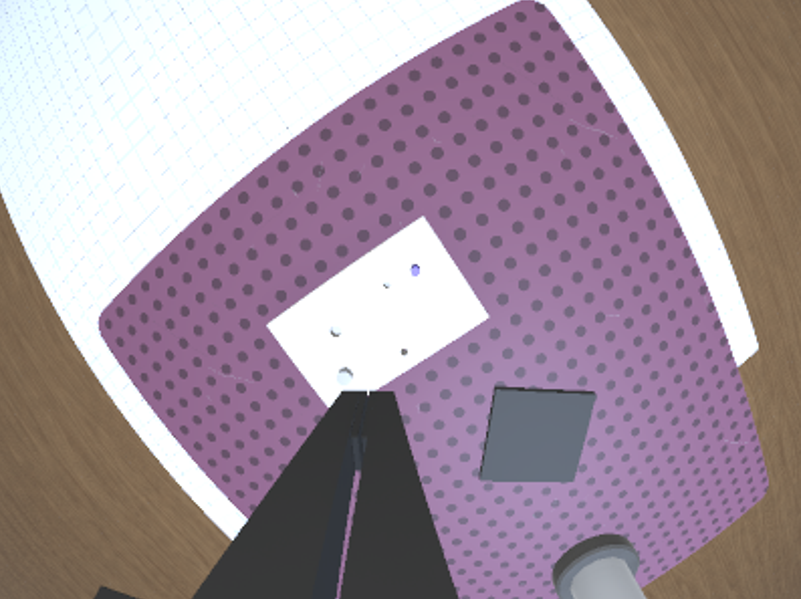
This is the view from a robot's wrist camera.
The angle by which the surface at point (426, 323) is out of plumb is 90°.
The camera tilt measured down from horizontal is 79°.
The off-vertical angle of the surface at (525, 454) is 90°.
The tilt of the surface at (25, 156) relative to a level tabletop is 0°.
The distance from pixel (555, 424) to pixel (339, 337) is 17.8 centimetres.
